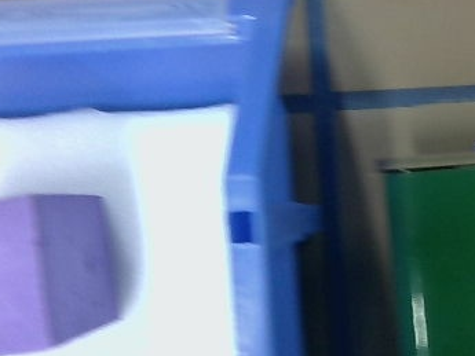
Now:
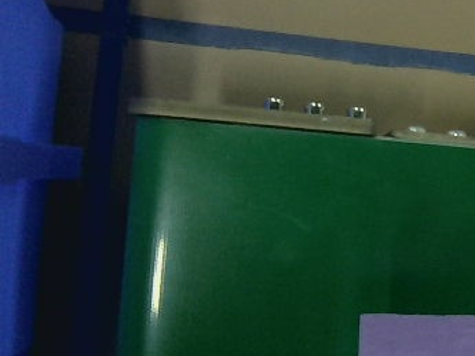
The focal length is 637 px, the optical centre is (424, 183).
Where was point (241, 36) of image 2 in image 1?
[420, 94]
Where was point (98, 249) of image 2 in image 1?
[336, 282]
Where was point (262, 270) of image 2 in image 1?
out of view
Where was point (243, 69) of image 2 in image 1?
[425, 121]
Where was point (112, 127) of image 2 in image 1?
[332, 183]
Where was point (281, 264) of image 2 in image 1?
out of view
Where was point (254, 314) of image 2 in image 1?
out of view
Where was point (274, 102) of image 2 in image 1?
[455, 143]
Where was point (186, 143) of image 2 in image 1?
[425, 186]
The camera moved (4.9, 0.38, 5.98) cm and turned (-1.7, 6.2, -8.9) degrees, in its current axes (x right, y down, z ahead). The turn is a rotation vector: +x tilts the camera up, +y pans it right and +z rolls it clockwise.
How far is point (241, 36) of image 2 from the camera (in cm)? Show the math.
Match in image 1: (420, 94)
Lens distortion: small
Corrected for the turn = (420, 94) rotated by (1.7, -6.2, 8.9) degrees = (366, 69)
Parallax in x = 366 - 241 = 125 px
Pixels from centre = 366 - 424 = -58 px
Depth = (focal length × move right - pixels from centre × move ahead) / parallax = (637 × 4.9 - (-58) × 5.98) / 125 = (3121.3 - (-346.84)) / 125 = 3468.14 / 125 = 27.7 cm
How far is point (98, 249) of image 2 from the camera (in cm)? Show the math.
Match in image 1: (336, 282)
Lens distortion: small
Corrected for the turn = (336, 282) rotated by (1.7, -6.2, 8.9) degrees = (252, 244)
Parallax in x = 252 - 98 = 154 px
Pixels from centre = 252 - 424 = -172 px
Depth = (focal length × move right - pixels from centre × move ahead) / parallax = (637 × 4.9 - (-172) × 5.98) / 154 = (3121.3 - (-1028.56)) / 154 = 4149.86 / 154 = 26.9 cm
